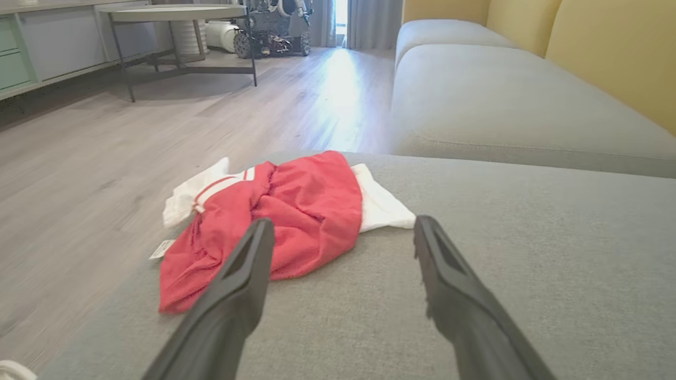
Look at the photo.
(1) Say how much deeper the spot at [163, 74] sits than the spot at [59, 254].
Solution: 134.9 centimetres
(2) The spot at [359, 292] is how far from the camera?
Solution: 28.1 centimetres
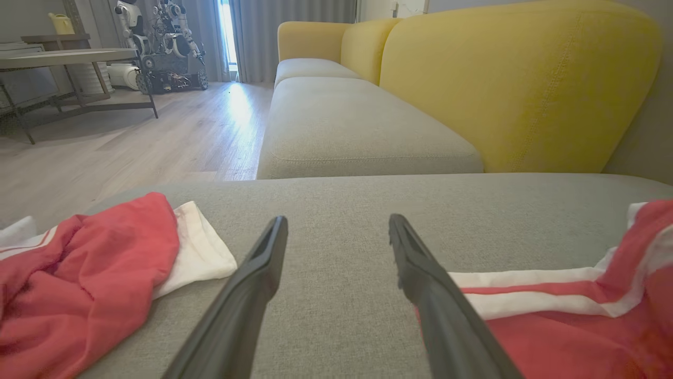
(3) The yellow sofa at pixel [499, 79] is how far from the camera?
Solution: 64.0 centimetres
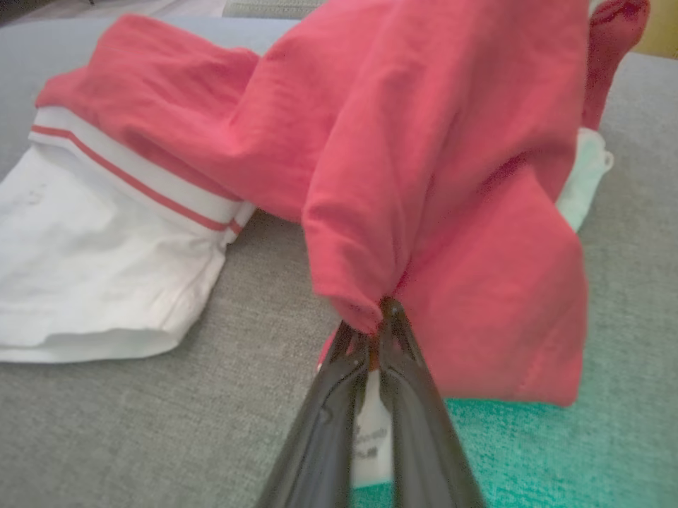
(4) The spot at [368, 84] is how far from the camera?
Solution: 9.1 centimetres
